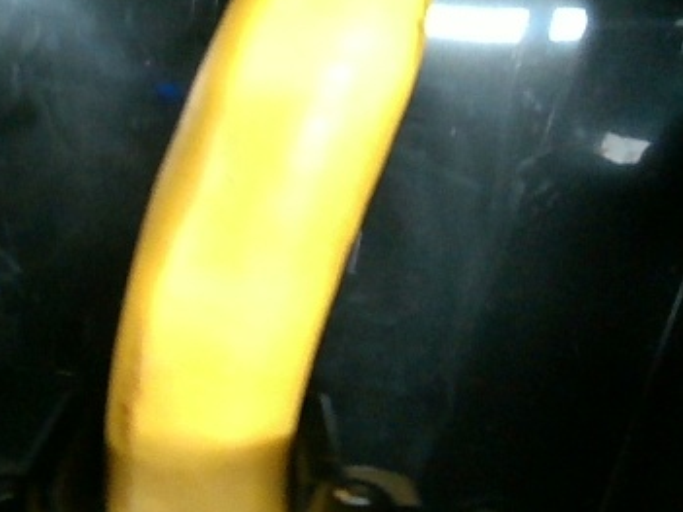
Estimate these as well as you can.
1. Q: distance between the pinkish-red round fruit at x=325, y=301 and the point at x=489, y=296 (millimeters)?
I can't see the pinkish-red round fruit here.
